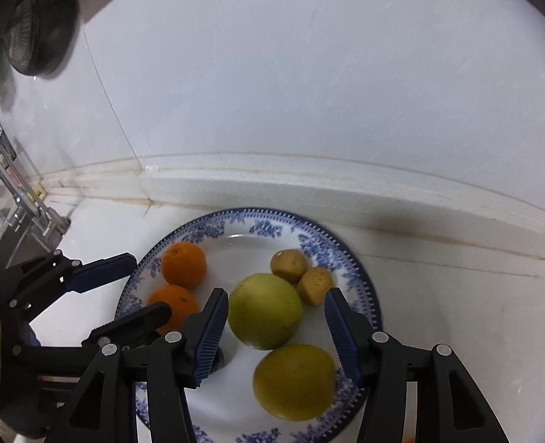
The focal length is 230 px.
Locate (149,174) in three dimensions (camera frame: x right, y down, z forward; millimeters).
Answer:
(-145, -56, 238)

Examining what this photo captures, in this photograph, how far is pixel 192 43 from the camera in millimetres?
122

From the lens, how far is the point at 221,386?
0.419 ft

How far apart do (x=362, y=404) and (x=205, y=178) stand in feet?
0.75

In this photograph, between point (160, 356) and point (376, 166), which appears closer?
point (160, 356)

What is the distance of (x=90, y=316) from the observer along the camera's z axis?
0.565 ft

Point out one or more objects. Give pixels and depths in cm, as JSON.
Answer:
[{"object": "yellower fruit", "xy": [295, 381], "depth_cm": 9.3}, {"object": "green apple", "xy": [266, 310], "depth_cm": 12.0}]

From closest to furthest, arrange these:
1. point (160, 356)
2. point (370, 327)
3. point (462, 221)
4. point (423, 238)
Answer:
1. point (160, 356)
2. point (370, 327)
3. point (462, 221)
4. point (423, 238)

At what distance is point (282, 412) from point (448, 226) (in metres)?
0.20

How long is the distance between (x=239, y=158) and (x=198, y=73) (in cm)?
8.6

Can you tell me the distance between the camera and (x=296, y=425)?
0.328 feet

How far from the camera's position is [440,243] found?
7.02 inches

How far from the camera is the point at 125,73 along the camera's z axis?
0.15 m

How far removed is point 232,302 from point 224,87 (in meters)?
0.15

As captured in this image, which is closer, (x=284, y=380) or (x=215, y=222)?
(x=284, y=380)

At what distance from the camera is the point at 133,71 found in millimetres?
145

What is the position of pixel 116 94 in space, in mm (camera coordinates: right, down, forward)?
(-160, -131, 166)

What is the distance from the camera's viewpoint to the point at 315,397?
0.289 feet
